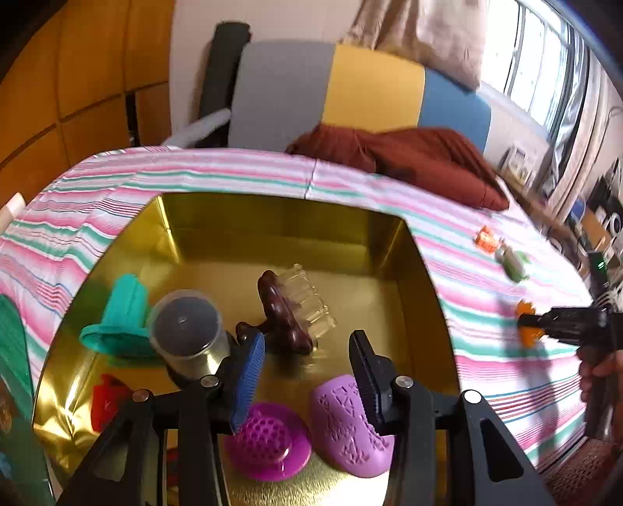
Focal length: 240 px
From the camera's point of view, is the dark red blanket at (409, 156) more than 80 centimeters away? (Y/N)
N
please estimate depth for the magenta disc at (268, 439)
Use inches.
around 3.8 inches
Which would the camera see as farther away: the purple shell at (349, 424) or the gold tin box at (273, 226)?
the gold tin box
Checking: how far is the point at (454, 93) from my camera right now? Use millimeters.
around 645 millimeters
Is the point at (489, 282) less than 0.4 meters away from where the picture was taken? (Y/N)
Y
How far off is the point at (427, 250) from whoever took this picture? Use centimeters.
around 28.6 centimeters
